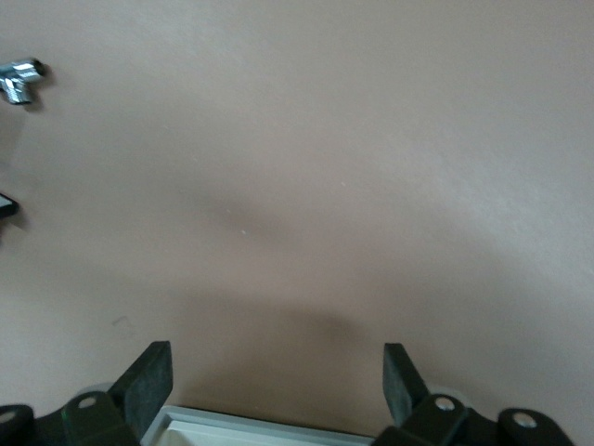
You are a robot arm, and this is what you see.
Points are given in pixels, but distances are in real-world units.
How far are pixel (280, 157) and pixel (163, 17) from each other? Tell me briefly.
Answer: 16.7 cm
How far are pixel (341, 380) and pixel (497, 182) from each other? Tell me briefly.
Answer: 25.7 cm
How far are pixel (101, 368) and pixel (492, 297) from each other? Tell me briefly.
Answer: 43.2 cm
Give the depth of pixel (280, 157) relative to the camera. Tell me briefly.
Answer: Looks like 34.6 cm.
Distance from camera: which is greater, pixel (42, 63) or pixel (101, 368)? Tell me briefly.
Answer: Pixel (101, 368) is the more distant one.
Between pixel (341, 380) and pixel (497, 182), which is at greater depth? Tell me briefly.
Answer: Pixel (341, 380) is more distant.
depth of pixel (163, 17)
Tell me briefly.
Answer: 32.9 cm.
Range to pixel (492, 297)? Tell me briefly.
Answer: It's 35.9 cm away.
